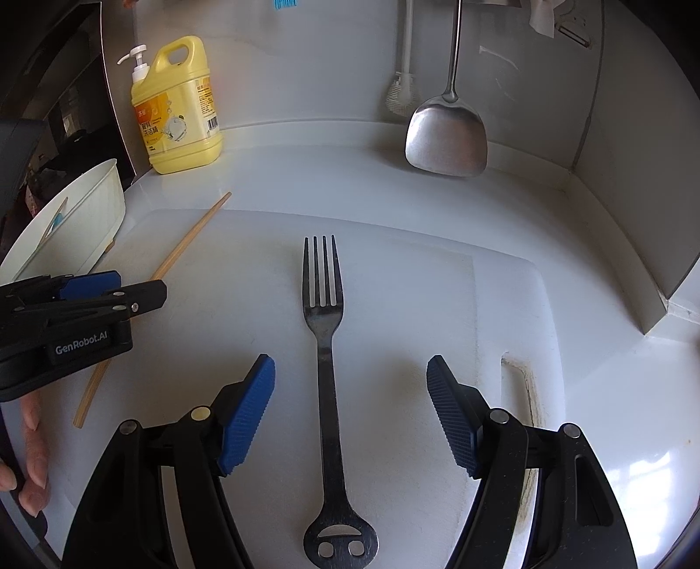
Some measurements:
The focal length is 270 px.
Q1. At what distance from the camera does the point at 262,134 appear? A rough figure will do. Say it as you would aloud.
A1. Thirty-four centimetres

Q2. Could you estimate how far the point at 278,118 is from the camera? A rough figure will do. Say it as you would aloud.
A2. Thirty-three centimetres

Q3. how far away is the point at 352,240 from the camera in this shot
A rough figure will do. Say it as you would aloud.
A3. Eighteen centimetres

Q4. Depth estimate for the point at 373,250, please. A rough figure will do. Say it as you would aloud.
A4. Eighteen centimetres

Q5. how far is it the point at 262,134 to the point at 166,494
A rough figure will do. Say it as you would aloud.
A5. Forty-four centimetres

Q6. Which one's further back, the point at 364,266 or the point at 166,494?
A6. The point at 364,266

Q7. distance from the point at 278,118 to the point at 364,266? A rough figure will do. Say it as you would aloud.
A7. Thirty-two centimetres

